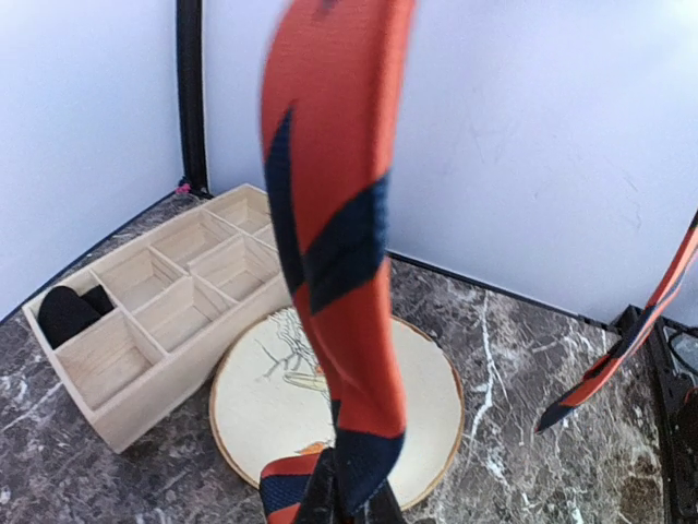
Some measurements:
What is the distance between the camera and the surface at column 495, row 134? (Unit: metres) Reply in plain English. The surface at column 495, row 134 appears at a camera distance of 0.400 m.
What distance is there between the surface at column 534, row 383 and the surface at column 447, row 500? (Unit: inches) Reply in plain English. A straight line from the surface at column 534, row 383 to the surface at column 447, row 500 would be 6.1 in long.
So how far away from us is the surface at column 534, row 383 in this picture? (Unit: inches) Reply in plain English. Looking through the camera, the surface at column 534, row 383 is about 12.8 in away.
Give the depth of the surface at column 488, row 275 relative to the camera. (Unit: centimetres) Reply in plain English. The camera is separated from the surface at column 488, row 275 by 50.8 cm.
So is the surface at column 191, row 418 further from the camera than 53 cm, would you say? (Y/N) N
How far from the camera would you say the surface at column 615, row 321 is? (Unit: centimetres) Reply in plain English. From the lens, the surface at column 615, row 321 is about 45.4 cm away.
